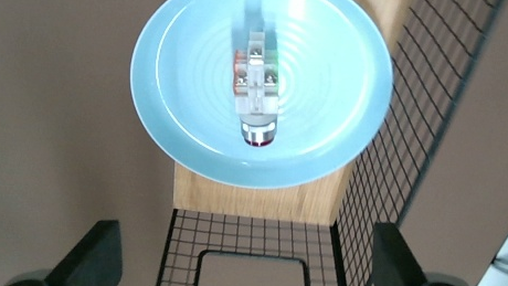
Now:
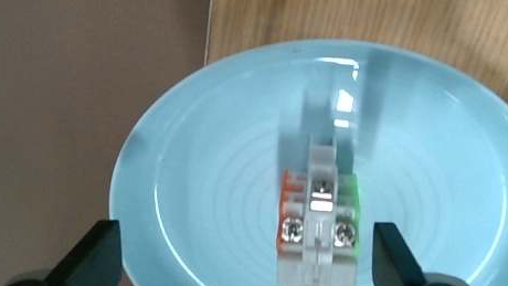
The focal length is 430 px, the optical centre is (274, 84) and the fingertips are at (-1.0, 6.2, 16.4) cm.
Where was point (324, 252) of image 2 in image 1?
[259, 89]
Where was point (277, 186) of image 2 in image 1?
[232, 61]
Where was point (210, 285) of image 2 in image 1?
[193, 133]
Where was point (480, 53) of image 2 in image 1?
out of view
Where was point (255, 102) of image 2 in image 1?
[216, 9]
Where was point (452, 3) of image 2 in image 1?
out of view
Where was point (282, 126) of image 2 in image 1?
[233, 24]
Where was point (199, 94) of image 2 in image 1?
[181, 6]
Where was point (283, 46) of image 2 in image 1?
out of view
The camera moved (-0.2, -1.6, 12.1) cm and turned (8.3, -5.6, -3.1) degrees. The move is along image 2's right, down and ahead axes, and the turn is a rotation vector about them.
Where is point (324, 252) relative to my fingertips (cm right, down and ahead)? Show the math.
In image 1: (259, 89)
Lens distortion: small
With the camera's turn undone = (259, 89) rotated by (-8.3, 5.6, 3.1) degrees = (299, 152)
Shift in y = 152 - 252 = -100 px
Pixels from centre = 152 - 84 = 68 px
Depth = (focal length * move down - pixels from centre * move ahead) / shift = (430 * (-1.6) - 68 * 12.1) / (-100) = (-688 - 822.8) / (-100) = -1510.8 / (-100) = 15.1 cm
Right of the camera = (x - centre x) * depth / focal length = (324 - 274) * 15.1 / 430 = 1.8 cm
Down from the camera = (y - centre y) * depth / focal length = (252 - 84) * 15.1 / 430 = 5.9 cm
Offset = (right, down, depth) - fingertips = (1.8, 5.9, 15.1) - (-1.0, 6.2, 16.4) = (2.8, -0.3, -1.3) cm
Between the fingers? maybe
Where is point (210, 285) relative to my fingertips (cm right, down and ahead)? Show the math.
In image 1: (193, 133)
Lens distortion: small
With the camera's turn undone = (193, 133) rotated by (-8.3, 5.6, 3.1) degrees = (230, 193)
Shift in y = 193 - 285 = -92 px
Pixels from centre = 193 - 84 = 109 px
Depth = (focal length * move down - pixels from centre * move ahead) / shift = (430 * (-1.6) - 109 * 12.1) / (-92) = (-688 - 1318.9) / (-92) = -2006.9 / (-92) = 21.8 cm
Right of the camera = (x - centre x) * depth / focal length = (210 - 274) * 21.8 / 430 = -3.2 cm
Down from the camera = (y - centre y) * depth / focal length = (285 - 84) * 21.8 / 430 = 10.2 cm
Offset = (right, down, depth) - fingertips = (-3.2, 10.2, 21.8) - (-1.0, 6.2, 16.4) = (-2.2, 4.0, 5.4) cm
Between the fingers? no
